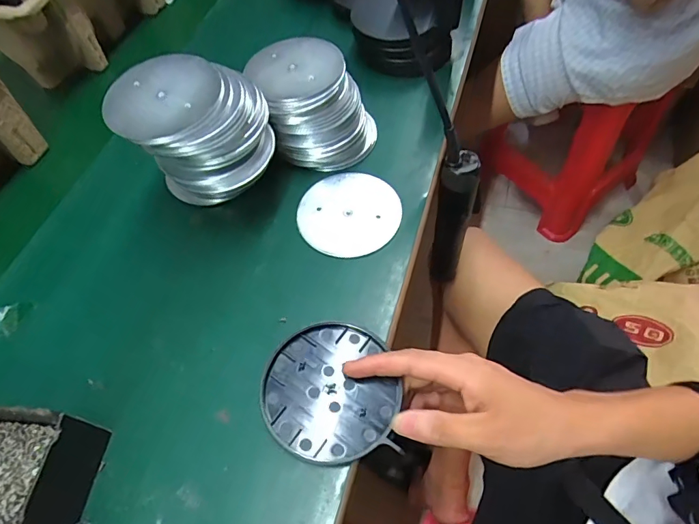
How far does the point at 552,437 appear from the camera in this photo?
0.293m

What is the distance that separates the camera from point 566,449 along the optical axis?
29.8 centimetres

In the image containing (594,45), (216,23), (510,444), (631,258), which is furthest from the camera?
(631,258)

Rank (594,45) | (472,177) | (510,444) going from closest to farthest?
(510,444) < (472,177) < (594,45)

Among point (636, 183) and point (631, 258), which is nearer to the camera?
point (631, 258)

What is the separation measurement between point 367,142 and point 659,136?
1.112 m

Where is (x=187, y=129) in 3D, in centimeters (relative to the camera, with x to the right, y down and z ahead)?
(-12.3, -10.0, 34.1)

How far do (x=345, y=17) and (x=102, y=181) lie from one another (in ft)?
1.101

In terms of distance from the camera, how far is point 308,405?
1.056 feet

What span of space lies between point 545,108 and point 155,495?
3.038 feet

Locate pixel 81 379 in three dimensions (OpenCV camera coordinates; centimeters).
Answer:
(-20.6, 9.0, 34.7)

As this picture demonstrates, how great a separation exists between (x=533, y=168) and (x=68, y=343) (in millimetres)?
1063

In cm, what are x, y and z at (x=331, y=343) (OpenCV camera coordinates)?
(-1.4, 6.2, 34.5)

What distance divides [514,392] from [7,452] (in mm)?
348

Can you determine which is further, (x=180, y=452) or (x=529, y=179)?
(x=529, y=179)

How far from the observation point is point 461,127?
1128 mm

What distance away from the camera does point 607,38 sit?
788 millimetres

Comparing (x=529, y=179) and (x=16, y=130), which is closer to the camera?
(x=16, y=130)

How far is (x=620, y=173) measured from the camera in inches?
45.15

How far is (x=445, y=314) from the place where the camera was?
23.61 inches

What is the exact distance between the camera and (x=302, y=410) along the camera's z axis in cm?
32.0

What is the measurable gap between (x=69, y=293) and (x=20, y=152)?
19.0cm

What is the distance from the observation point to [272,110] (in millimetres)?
399
